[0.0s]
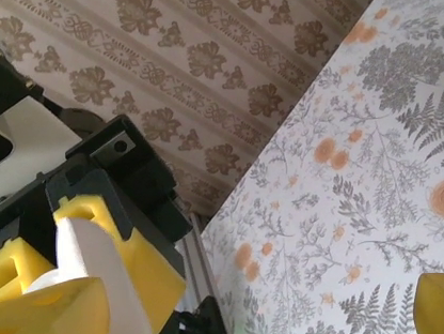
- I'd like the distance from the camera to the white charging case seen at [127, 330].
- 10.9 centimeters
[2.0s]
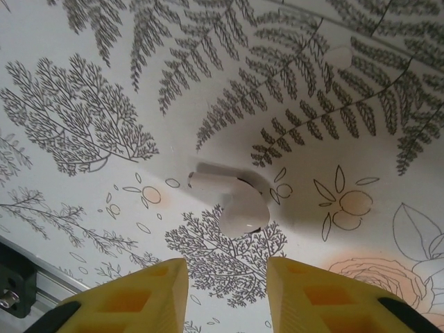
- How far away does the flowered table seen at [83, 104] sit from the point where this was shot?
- 10.7 centimeters
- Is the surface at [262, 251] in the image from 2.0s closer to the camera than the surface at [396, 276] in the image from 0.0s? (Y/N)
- Y
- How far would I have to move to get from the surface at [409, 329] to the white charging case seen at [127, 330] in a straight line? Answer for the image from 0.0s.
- 35.1 centimeters
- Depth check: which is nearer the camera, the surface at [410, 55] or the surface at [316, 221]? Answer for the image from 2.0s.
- the surface at [410, 55]
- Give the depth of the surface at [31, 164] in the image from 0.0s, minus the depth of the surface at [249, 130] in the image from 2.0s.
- 10.4 centimeters
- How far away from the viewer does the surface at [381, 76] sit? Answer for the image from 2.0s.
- 7.3 centimeters
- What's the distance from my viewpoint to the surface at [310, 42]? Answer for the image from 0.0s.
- 74.7 centimeters
